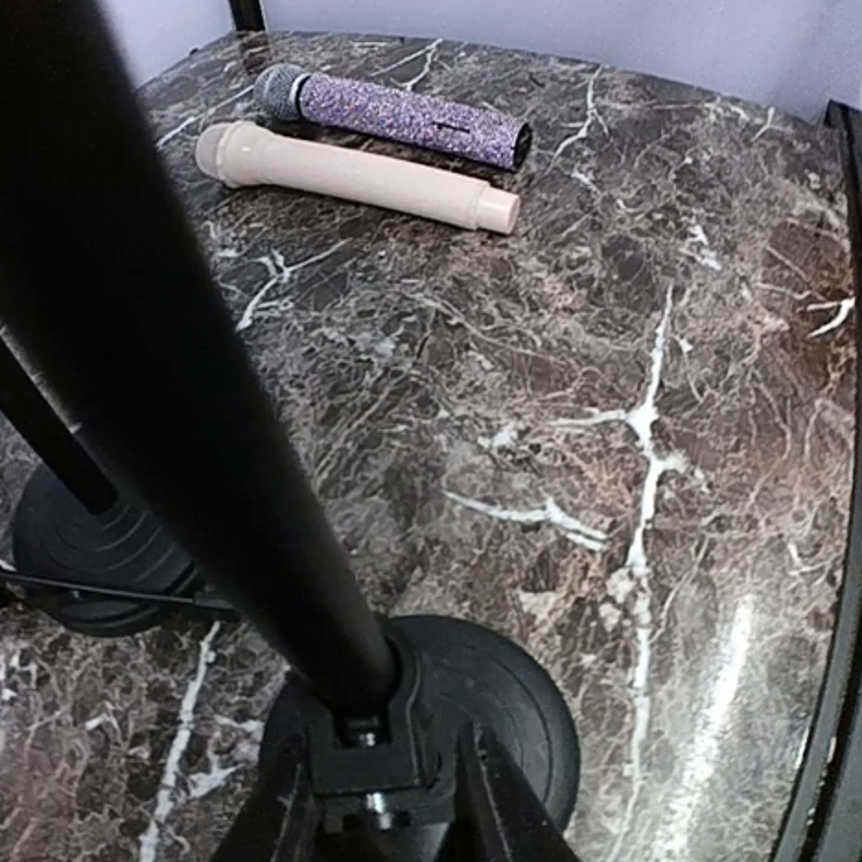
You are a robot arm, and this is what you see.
Would nudging the camera leftward bring the base disc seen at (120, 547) closer to the middle of the view?
(1) yes
(2) no
1

If the next step is grabbing the base disc, which way, left or right in the camera image, should the gripper head?
(1) left
(2) right
1

Sliding the cream microphone straight sideways out of the frame, which way is the shorter trip, left or right?
(1) right
(2) left
2

If every pixel's x were replaced by width minus x, which side would the cream microphone land on, left or right?
(1) right
(2) left
1

